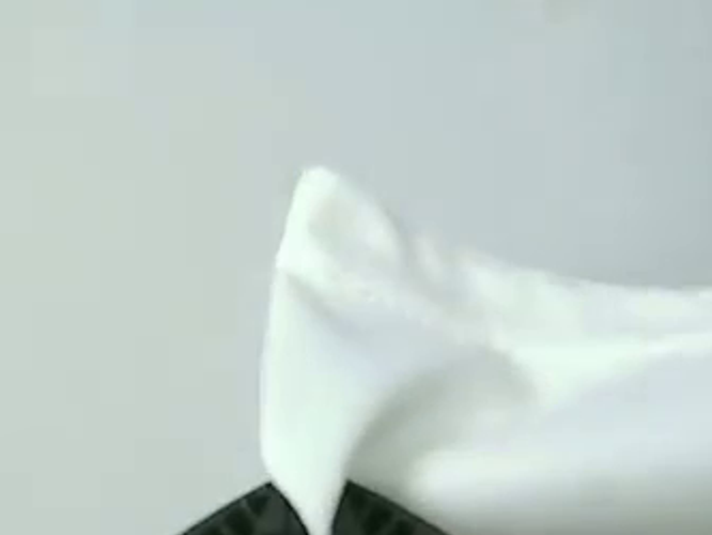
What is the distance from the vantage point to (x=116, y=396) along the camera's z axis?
0.53 meters

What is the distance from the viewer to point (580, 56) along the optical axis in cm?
57.1

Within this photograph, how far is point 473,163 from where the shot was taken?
572mm

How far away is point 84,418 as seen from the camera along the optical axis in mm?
525

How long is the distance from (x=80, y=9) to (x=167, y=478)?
0.25 m

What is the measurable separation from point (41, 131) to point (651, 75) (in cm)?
34.7

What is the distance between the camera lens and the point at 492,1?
55.5cm

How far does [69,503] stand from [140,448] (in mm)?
50

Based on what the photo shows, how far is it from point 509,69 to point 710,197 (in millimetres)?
153

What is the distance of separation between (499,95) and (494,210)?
0.219 ft

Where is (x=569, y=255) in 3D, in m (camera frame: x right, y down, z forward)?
(0.132, -0.007, 0.594)

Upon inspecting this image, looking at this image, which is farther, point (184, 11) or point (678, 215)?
point (678, 215)

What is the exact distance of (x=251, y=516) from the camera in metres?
0.12

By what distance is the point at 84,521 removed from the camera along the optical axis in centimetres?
53.7

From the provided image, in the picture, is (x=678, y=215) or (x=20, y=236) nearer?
(x=20, y=236)

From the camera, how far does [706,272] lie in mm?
603

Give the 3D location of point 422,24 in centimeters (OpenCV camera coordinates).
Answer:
(3.7, -13.4, 54.9)

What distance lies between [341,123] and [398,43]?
5.4 cm

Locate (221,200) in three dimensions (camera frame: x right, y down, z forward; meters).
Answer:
(-0.073, -0.036, 0.531)

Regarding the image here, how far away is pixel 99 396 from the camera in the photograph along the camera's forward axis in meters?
0.53
